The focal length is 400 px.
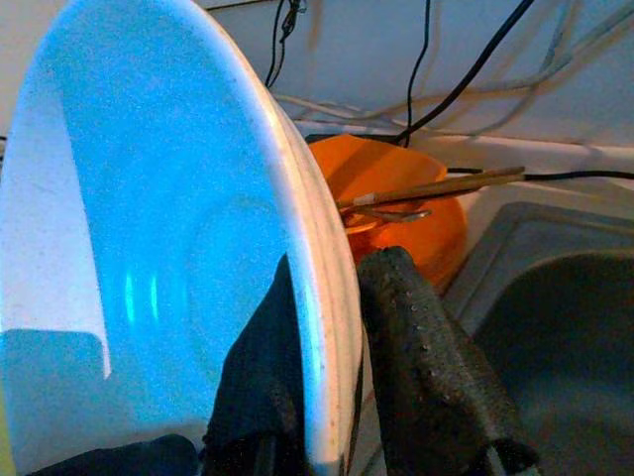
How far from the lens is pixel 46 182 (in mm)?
154

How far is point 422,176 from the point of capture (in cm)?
34.2

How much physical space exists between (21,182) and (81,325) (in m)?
0.062

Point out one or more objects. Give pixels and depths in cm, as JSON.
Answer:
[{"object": "wooden stick", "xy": [436, 187], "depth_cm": 27.6}]

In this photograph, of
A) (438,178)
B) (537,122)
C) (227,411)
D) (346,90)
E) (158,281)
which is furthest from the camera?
(346,90)

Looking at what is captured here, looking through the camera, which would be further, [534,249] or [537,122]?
[537,122]

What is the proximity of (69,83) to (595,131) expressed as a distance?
0.417 meters

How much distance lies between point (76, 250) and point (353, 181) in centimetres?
27.8

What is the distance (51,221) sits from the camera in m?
0.160

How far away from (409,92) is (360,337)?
41.2 cm

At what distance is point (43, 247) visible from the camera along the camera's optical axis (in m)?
0.161

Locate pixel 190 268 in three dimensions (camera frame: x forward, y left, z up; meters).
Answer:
(0.158, 0.050, -0.015)

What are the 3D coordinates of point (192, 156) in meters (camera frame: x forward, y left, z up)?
(0.136, 0.042, 0.026)

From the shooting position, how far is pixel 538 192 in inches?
15.26

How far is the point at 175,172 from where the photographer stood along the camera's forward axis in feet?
0.478

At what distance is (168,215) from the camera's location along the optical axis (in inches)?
6.20

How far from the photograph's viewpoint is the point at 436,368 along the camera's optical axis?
0.201ft

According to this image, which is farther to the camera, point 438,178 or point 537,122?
point 537,122
